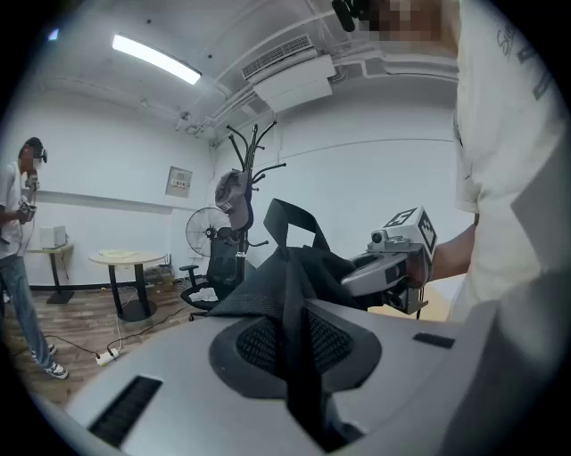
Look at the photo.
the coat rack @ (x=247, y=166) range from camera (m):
0.7
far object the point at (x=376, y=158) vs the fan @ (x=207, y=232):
fan @ (x=207, y=232)
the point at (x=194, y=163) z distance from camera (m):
2.4
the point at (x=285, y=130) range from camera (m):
1.7
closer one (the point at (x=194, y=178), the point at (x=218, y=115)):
point at (x=218, y=115)
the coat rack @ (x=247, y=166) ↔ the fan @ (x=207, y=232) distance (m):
1.7
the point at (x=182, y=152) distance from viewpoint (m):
2.2
